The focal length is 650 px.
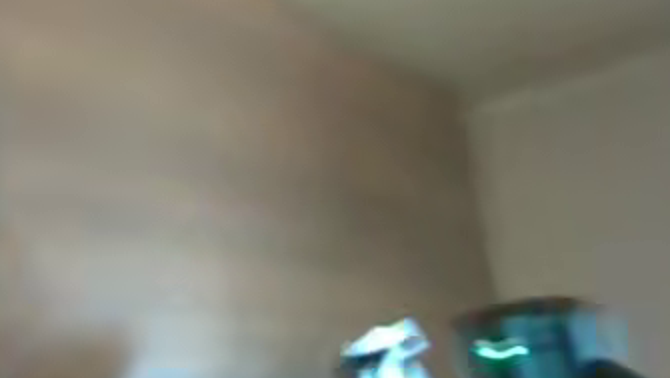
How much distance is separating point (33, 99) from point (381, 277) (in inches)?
17.09

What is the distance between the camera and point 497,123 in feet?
3.528

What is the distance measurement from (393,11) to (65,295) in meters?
0.514

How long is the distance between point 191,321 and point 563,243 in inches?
26.76

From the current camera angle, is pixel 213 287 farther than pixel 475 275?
No

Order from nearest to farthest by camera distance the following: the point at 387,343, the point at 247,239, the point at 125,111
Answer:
the point at 387,343
the point at 125,111
the point at 247,239

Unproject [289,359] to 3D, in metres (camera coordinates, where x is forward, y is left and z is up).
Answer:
(0.579, 0.042, -0.149)

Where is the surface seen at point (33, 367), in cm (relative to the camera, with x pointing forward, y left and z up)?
(38.4, 18.3, -10.8)

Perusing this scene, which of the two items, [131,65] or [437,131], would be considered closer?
[131,65]

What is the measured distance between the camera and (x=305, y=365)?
59.5cm

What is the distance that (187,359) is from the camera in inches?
19.07

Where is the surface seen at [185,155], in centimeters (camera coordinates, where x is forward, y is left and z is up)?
(52.5, 12.4, 2.8)

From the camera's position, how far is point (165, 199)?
0.497 meters

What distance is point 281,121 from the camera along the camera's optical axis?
0.642 metres

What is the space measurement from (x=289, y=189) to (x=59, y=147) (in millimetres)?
248

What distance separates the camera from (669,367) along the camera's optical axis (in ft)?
2.998

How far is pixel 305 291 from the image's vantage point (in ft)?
2.024

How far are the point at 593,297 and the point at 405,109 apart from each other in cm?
39.2

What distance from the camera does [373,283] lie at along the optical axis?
2.363 ft

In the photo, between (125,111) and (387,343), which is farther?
(125,111)

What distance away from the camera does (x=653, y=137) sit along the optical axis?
3.109ft

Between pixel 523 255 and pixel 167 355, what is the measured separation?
0.697m

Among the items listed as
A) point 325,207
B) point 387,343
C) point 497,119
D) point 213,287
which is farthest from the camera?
point 497,119
